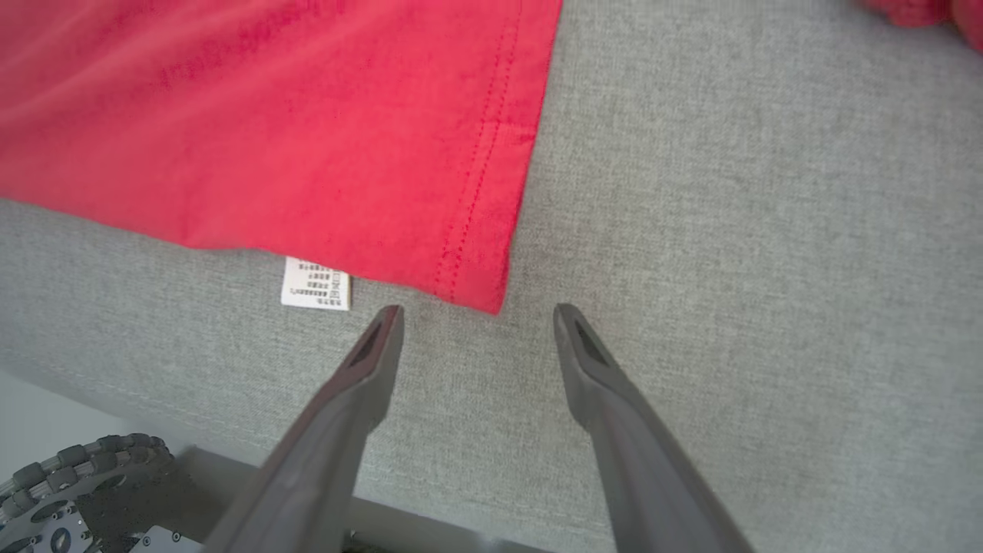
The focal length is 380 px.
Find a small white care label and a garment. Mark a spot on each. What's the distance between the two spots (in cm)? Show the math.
Small white care label: pixel (316, 285), depth ≈ 12.2 cm
Garment: pixel (309, 131), depth ≈ 12.4 cm
Offset across the image ≈ 5.1 cm
Depth offset = 12.4 - 12.2 = 0.2 cm
Distance = sqrt(offset across the image^2 + depth offset^2) = sqrt(5.1^2 + 0.2^2) = 5.1 cm
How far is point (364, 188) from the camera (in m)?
0.118
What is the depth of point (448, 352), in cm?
11.5
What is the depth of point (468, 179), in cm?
11.4
